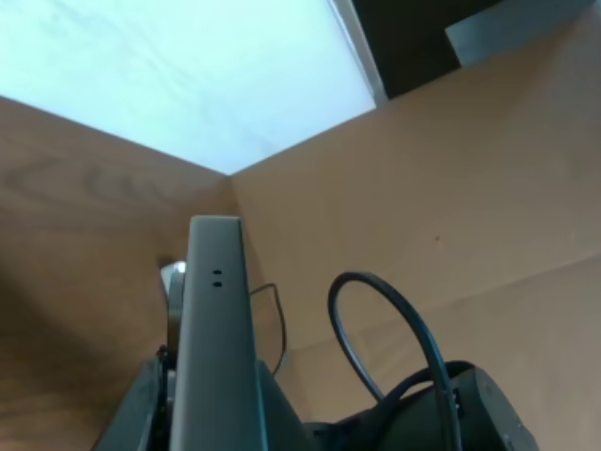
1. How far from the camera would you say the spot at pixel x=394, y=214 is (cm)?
106.0 centimeters
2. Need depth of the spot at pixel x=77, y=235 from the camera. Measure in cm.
57.5 centimeters
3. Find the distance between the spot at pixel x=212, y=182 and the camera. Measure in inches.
42.3 inches
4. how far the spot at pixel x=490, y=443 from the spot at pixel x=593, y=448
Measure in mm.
874 millimeters
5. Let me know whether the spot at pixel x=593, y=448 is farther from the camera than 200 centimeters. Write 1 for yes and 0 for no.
0
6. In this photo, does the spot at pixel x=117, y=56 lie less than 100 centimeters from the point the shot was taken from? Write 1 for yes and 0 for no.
1
